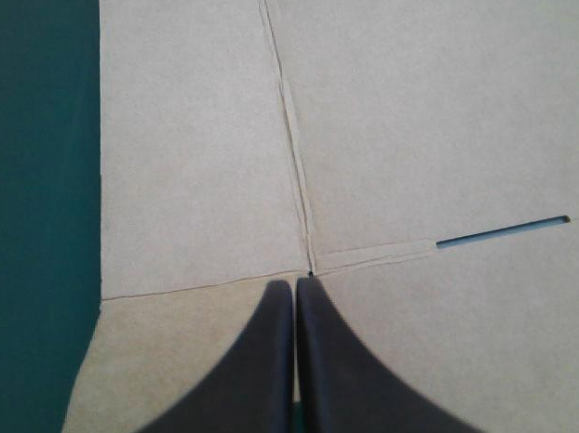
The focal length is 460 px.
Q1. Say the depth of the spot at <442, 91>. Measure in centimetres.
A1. 22.5 centimetres

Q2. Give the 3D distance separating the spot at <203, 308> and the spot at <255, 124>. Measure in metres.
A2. 0.096 metres

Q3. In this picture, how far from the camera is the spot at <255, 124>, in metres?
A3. 0.237 metres

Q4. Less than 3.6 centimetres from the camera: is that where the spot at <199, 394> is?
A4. No

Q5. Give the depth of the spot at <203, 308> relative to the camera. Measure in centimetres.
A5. 21.1 centimetres

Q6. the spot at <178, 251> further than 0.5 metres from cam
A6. No

